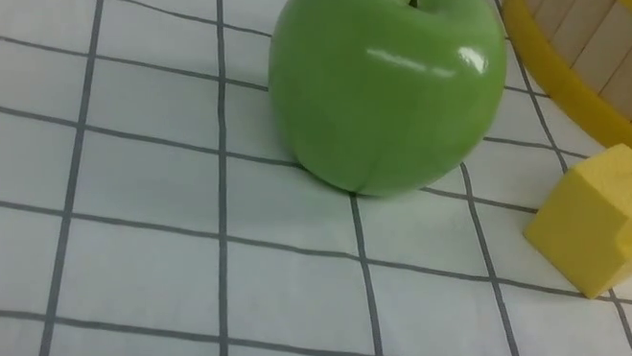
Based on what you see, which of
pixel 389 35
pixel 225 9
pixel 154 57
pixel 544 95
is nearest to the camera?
pixel 389 35

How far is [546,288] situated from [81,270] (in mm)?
159

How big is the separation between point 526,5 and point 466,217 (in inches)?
5.70

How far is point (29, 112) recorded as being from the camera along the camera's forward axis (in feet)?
0.933

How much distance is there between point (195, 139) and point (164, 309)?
77 millimetres

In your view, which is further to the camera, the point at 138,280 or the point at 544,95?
the point at 544,95

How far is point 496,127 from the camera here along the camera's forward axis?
368 millimetres

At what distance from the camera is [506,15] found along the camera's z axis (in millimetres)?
435

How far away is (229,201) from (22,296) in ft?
0.254

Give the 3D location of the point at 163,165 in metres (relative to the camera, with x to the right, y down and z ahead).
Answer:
(-0.051, -0.004, 0.287)

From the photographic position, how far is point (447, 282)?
0.290 metres

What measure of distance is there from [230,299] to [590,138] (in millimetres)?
201

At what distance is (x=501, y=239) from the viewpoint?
31.5cm

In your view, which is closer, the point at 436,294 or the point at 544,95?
the point at 436,294

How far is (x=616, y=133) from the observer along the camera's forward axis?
376 millimetres

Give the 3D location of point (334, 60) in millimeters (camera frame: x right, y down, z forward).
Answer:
(6, -36, 272)

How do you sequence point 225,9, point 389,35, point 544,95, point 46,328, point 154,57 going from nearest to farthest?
point 46,328 < point 389,35 < point 154,57 < point 225,9 < point 544,95

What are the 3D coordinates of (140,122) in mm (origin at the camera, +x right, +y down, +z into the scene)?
(-61, -19, 299)

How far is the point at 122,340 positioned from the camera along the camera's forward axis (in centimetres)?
23.1

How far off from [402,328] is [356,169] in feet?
0.183

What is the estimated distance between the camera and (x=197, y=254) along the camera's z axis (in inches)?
10.34

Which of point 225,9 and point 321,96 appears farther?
point 225,9

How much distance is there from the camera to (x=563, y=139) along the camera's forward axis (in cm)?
37.7
